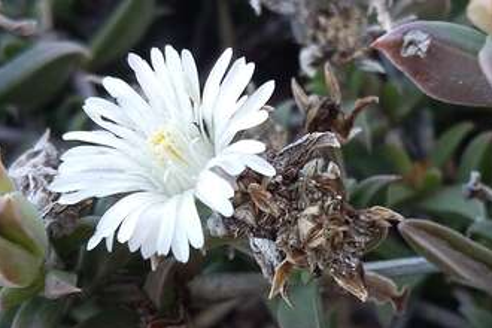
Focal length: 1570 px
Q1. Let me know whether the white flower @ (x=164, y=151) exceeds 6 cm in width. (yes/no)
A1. no

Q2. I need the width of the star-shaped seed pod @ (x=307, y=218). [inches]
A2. 0.6 in

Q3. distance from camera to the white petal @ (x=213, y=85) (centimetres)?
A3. 18.7 cm

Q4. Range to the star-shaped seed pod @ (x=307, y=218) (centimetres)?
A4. 18.6 cm

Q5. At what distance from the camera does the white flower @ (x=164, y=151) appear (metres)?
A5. 0.189 m

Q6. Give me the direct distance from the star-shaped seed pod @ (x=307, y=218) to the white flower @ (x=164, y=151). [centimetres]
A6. 1.9 cm

